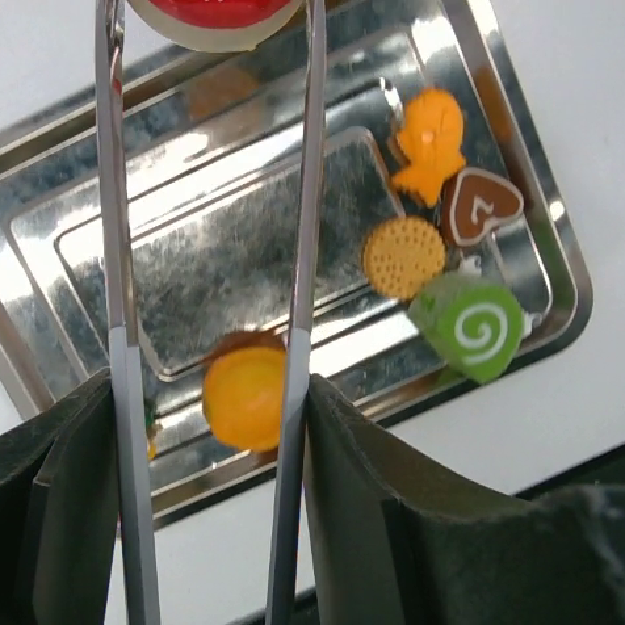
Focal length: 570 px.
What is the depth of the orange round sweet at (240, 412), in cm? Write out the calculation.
True size ≈ 5.9 cm
Edge pixels: (238, 448), (246, 348)
Apparent size = √((246 − 238)² + (448 − 348)²) = 100 px
Depth = focal length × true size ÷ apparent size = 570 × 5.9 ÷ 100 = 33.6 cm
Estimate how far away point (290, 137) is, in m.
0.332
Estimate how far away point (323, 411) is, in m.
0.111
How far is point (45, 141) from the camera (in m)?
0.328
